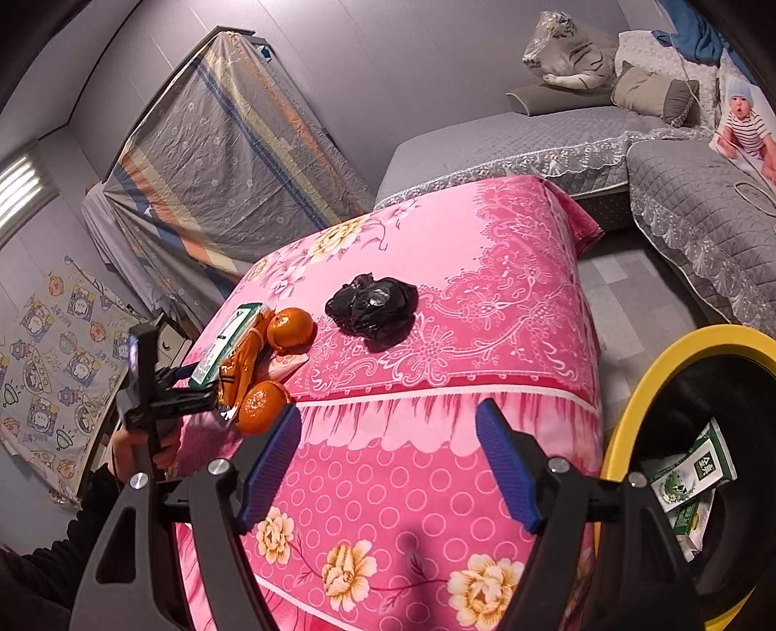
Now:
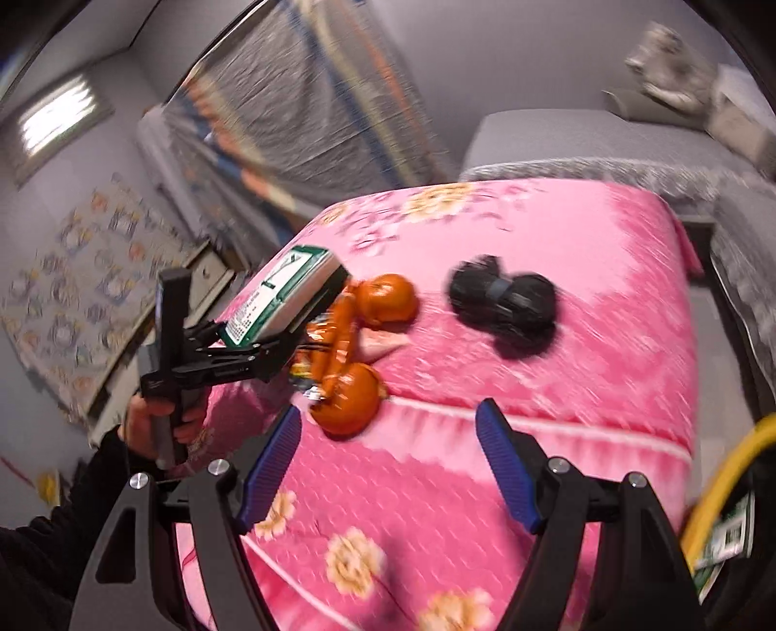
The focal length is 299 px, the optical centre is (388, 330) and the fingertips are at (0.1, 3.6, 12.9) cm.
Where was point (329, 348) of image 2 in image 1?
[234, 379]
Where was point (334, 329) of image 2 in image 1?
[236, 362]
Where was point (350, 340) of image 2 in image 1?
[255, 368]
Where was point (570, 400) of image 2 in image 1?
[422, 370]
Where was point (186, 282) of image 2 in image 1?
[154, 339]
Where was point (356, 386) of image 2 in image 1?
[265, 398]
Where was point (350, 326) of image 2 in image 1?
[254, 356]
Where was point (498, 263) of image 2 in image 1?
[371, 279]
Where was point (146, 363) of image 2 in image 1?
[127, 402]
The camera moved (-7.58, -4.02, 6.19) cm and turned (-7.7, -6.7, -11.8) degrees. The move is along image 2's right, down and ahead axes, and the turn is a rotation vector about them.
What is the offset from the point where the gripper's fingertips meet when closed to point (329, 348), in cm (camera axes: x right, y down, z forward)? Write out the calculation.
Match in image 1: (234, 379)
Lens distortion: too large to triangulate
Estimated depth: about 26.6 cm
Right of the camera = (x - centre x) * depth / focal length = (329 - 388) * 26.6 / 299 = -5.2 cm
Down from the camera = (y - centre y) * depth / focal length = (348 - 330) * 26.6 / 299 = 1.6 cm
Offset = (right, down, depth) - fingertips = (-5.2, 1.6, 26.6) - (0.1, 3.6, 12.9) = (-5.3, -2.0, 13.7) cm
If I closed now, would that point be between the fingertips? no
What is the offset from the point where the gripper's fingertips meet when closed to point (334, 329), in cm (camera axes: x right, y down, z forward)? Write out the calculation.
Match in image 1: (236, 362)
Lens distortion: too large to triangulate
Estimated depth: about 27.3 cm
Right of the camera = (x - centre x) * depth / focal length = (334 - 388) * 27.3 / 299 = -4.9 cm
Down from the camera = (y - centre y) * depth / focal length = (329 - 330) * 27.3 / 299 = -0.1 cm
Offset = (right, down, depth) - fingertips = (-4.9, -0.1, 27.3) - (0.1, 3.6, 12.9) = (-5.0, -3.7, 14.4) cm
If I closed now, would that point be between the fingertips? no
